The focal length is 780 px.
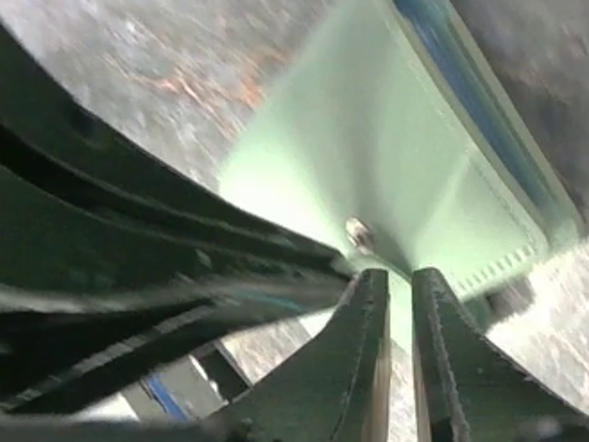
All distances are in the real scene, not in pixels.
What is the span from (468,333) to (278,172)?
0.419ft

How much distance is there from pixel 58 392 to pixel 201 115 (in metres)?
0.136

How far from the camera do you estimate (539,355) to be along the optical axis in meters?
0.187

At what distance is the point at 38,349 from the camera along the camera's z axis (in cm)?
16.0

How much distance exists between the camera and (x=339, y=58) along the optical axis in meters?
0.188

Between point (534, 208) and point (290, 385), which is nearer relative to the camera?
point (290, 385)

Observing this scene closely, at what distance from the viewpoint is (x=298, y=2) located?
0.703ft

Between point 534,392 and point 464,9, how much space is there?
0.106 m

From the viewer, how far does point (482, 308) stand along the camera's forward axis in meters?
0.197

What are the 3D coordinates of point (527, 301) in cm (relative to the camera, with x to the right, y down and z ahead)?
(5.7, 2.0, 18.4)

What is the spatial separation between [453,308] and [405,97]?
0.228ft

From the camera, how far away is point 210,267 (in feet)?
0.514

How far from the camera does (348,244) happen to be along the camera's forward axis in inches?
8.14

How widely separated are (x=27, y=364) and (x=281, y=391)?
8.5 cm

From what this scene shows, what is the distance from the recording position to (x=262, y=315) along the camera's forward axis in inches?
7.40

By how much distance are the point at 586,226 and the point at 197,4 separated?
153 mm

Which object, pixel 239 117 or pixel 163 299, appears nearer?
pixel 163 299

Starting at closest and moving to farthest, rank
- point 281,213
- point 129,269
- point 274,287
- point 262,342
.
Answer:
point 129,269
point 274,287
point 281,213
point 262,342

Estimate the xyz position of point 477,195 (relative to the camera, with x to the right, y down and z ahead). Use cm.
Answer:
(4.0, -0.5, 16.6)

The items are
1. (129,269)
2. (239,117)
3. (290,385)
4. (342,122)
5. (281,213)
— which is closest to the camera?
(290,385)

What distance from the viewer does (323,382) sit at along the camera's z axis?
0.091 meters

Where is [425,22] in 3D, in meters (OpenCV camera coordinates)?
(0.030, -0.045, 0.171)
